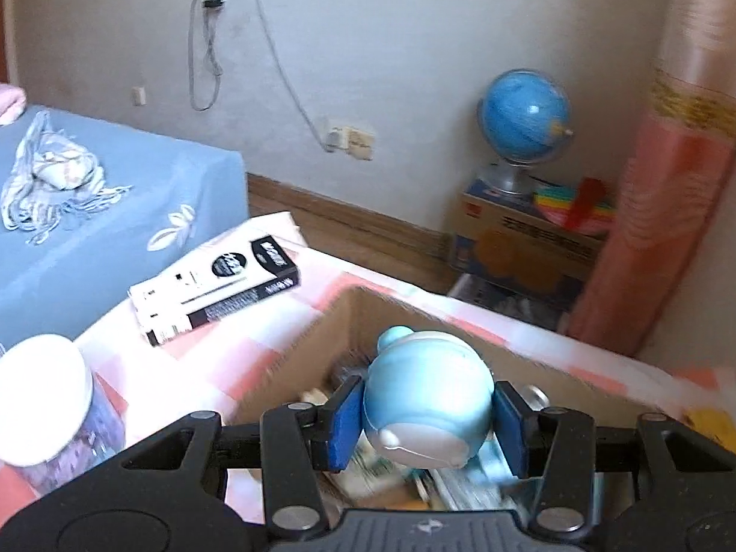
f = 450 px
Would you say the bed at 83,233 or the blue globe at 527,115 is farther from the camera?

The blue globe, I'd say.

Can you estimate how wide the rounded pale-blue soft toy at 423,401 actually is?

Probably around 3.8cm.

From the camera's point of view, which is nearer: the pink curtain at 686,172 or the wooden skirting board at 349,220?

The closer one is the pink curtain.

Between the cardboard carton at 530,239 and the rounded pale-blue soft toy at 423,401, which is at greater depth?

Looks like the cardboard carton.

